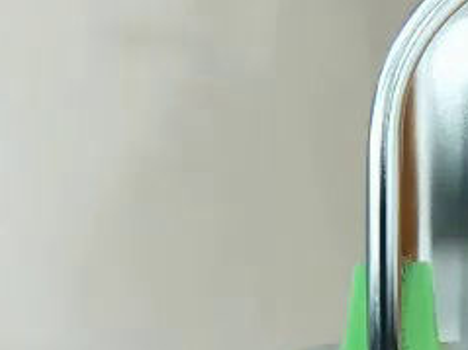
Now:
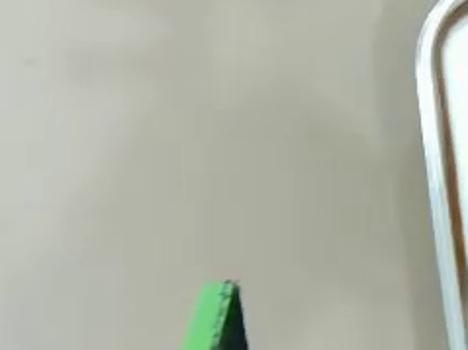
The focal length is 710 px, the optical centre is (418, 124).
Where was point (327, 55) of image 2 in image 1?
[147, 103]
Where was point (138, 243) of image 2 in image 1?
[33, 265]
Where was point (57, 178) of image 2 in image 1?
out of view
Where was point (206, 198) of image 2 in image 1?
[76, 226]
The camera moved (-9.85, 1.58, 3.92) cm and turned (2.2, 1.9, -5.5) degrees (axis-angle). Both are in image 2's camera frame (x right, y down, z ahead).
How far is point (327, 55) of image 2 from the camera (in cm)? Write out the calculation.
Same point in image 1: (147, 103)
Lens distortion: too large to triangulate
Estimated depth ≈ 26.6 cm
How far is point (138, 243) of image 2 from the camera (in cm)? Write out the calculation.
Same point in image 1: (33, 265)
Lens distortion: too large to triangulate
Estimated depth ≈ 27.5 cm
